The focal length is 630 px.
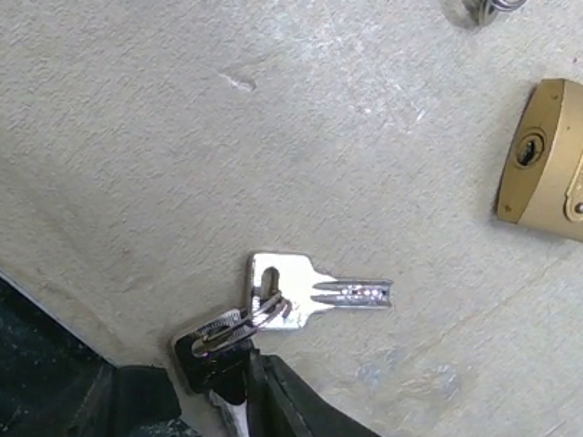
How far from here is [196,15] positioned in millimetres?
130

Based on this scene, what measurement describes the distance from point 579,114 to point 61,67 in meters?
0.12

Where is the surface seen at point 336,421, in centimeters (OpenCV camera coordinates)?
(0.7, 3.2, 9.9)

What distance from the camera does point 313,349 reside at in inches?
6.20

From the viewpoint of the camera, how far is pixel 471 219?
17.1cm

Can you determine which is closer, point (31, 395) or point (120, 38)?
point (120, 38)

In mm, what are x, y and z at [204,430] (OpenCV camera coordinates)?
(-21, 51, 148)

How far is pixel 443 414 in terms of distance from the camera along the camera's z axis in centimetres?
18.0

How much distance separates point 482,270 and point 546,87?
1.91 inches

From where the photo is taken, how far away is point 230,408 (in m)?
0.15

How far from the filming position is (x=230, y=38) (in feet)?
0.44

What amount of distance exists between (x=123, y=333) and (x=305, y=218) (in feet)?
0.16

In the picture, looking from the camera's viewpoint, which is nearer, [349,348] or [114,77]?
[114,77]

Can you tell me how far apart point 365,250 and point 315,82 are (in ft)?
0.14

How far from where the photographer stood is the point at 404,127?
15.7 centimetres

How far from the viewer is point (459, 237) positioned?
0.559 ft

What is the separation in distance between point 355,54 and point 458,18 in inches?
1.12

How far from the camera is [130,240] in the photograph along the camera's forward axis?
132 mm

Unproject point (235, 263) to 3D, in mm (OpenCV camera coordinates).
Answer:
(-13, 10, 144)

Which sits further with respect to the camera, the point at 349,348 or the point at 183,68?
the point at 349,348

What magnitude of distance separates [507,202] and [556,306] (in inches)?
1.67
